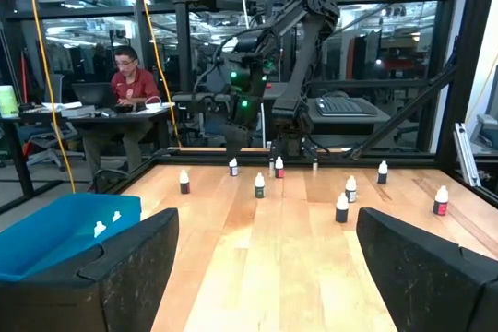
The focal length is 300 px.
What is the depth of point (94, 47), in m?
3.209
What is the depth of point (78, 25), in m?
3.159
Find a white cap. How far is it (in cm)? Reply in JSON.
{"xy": [183, 171], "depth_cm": 62.7}
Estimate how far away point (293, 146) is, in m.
0.745
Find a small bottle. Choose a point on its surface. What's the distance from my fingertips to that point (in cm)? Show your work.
Where the fingertips would meet: pixel (271, 221), depth ≈ 11.0 cm
Small bottle: pixel (441, 199), depth ≈ 49.7 cm
Forward = object depth − fingertip depth = 49.7 − 11.0 = 38.7 cm
Right of the fingertips ≈ 32.1 cm
Down from the fingertips ≈ 3.3 cm
Distance = √(forward² + right² + down²) = √(38.7² + 32.1² + 3.3²) = 50.4 cm
